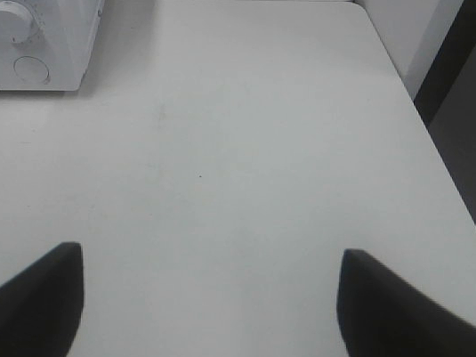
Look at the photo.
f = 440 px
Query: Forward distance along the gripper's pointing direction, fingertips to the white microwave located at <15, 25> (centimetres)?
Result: 34.3 centimeters
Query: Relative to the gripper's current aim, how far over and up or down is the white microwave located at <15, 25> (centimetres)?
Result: left by 18.2 centimeters and up by 4.1 centimeters
